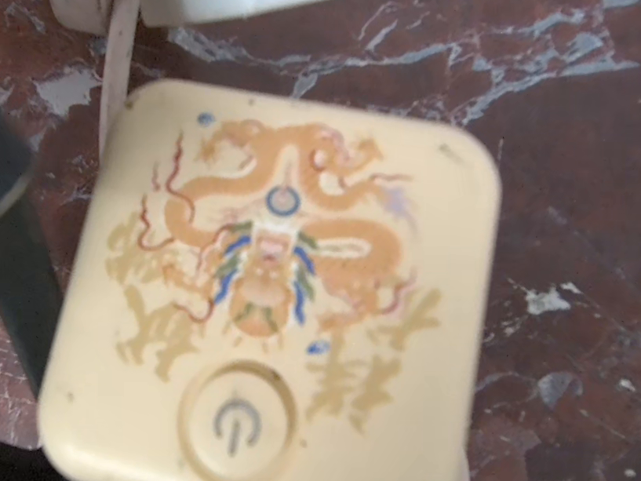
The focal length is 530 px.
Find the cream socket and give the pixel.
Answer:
(276, 299)

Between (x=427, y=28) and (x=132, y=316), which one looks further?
(x=427, y=28)

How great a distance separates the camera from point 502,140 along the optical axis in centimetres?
17.6

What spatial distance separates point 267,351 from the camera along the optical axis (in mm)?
73

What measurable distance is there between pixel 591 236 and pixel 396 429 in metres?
0.123

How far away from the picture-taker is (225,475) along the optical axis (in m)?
0.070

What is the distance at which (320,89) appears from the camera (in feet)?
0.566

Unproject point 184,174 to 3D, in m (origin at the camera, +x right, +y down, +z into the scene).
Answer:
(-0.021, -0.009, 0.078)

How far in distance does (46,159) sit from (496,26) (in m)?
0.147

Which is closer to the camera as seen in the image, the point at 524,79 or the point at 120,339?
the point at 120,339

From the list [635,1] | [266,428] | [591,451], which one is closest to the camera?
[266,428]

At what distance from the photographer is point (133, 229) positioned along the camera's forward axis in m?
0.075

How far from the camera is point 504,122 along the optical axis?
6.99 inches

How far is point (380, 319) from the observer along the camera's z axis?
0.251 ft

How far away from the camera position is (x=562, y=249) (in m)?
0.172

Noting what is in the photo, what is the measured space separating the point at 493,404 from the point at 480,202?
0.316 ft

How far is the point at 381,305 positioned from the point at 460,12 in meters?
0.133

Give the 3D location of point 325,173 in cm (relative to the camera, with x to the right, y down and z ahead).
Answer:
(0.0, -0.9, 8.1)
